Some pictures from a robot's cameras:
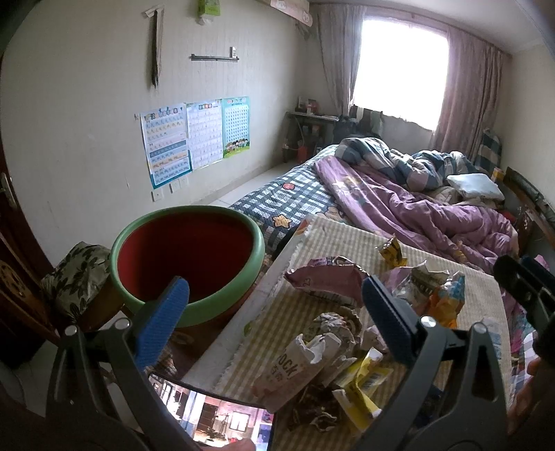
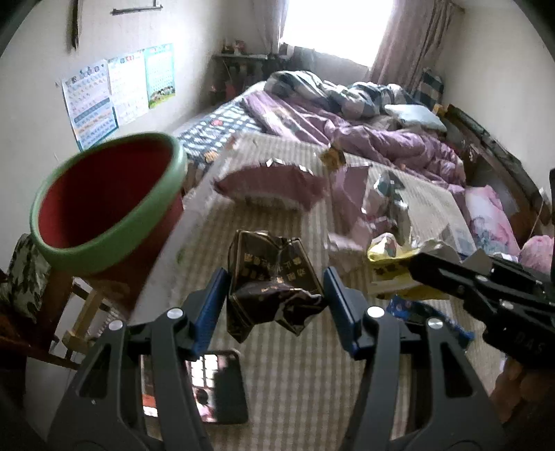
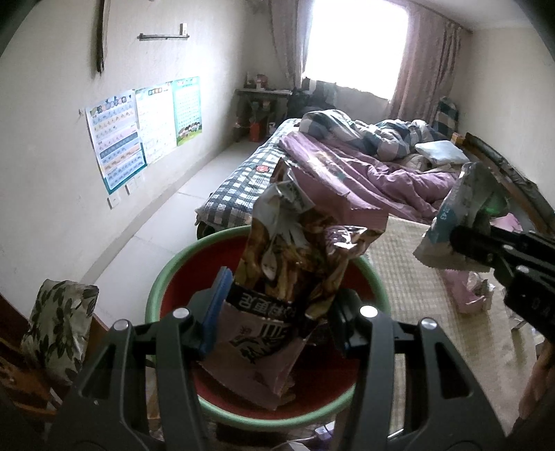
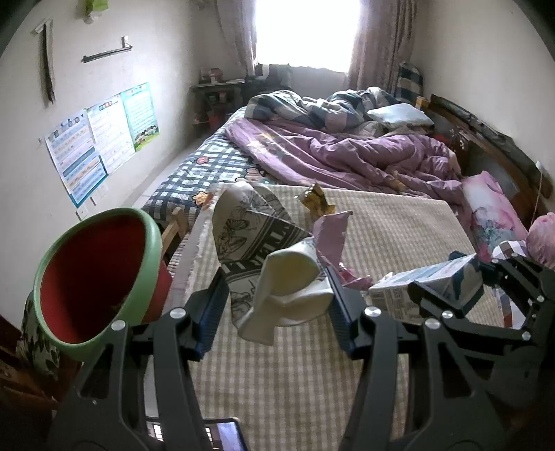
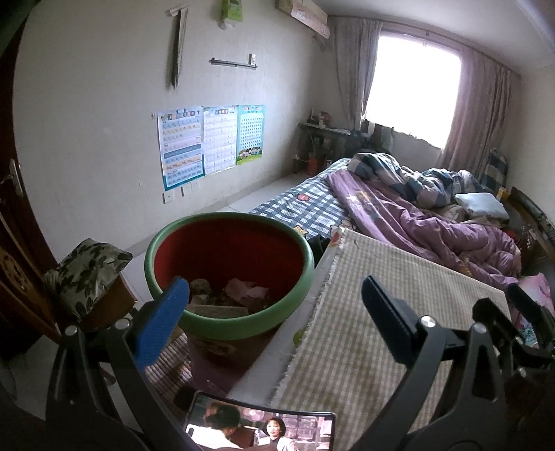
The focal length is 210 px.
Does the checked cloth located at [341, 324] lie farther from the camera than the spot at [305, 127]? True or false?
False.
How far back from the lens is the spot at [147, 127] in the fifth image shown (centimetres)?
Approximately 107 centimetres.
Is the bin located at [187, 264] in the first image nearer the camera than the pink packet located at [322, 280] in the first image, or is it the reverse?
The pink packet is closer.
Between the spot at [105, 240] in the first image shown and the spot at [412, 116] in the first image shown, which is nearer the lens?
The spot at [105, 240] in the first image shown, it seems.
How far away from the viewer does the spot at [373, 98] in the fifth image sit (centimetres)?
226 centimetres.
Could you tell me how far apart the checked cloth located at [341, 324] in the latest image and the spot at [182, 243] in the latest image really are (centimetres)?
Best guess: 29 centimetres.
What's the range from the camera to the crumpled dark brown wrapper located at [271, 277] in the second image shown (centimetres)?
11 centimetres from the camera.
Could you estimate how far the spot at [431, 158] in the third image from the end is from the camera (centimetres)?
The camera is 118 centimetres from the spot at [431, 158] in the third image from the end.
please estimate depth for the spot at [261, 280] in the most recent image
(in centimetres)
About 39 centimetres from the camera.
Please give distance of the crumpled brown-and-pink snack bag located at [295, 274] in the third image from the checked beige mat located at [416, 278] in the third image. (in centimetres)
Best guess: 31 centimetres.
